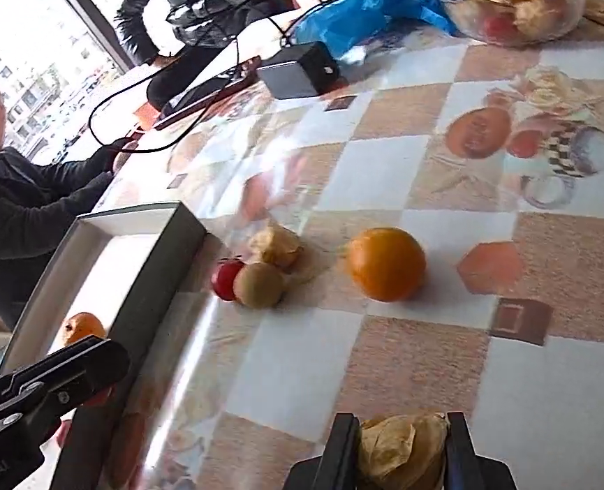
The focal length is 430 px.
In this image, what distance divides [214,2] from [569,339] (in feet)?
4.78

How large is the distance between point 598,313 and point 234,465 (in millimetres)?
183

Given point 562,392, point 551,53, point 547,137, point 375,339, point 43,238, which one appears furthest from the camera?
point 43,238

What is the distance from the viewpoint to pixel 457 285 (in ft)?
0.62

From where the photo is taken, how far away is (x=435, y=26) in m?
0.38

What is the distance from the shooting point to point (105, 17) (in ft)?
5.96

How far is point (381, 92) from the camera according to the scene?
33.0 centimetres

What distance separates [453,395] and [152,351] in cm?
20.3

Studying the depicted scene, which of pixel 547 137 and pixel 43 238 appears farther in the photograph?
pixel 43 238

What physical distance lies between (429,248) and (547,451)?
0.376 feet

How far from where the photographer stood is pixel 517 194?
0.663 feet

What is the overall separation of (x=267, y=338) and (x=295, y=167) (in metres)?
0.14

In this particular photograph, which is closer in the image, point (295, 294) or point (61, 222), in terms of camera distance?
point (295, 294)

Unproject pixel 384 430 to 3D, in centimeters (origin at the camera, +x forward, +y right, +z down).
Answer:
(9.6, 1.9, 4.5)

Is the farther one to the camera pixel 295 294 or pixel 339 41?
pixel 339 41

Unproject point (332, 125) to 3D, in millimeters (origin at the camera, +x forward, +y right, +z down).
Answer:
(330, 21, -94)

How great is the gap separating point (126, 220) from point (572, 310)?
1.189 ft

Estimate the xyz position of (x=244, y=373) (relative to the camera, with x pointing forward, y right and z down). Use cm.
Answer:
(22.2, -3.2, 6.7)

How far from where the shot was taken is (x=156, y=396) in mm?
248

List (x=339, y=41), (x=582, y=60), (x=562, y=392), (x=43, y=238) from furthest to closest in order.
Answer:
(x=43, y=238) → (x=339, y=41) → (x=582, y=60) → (x=562, y=392)

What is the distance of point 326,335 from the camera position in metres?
0.21

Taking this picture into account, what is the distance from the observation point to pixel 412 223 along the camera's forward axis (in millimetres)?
226

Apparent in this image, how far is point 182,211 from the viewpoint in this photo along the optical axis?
30.5cm
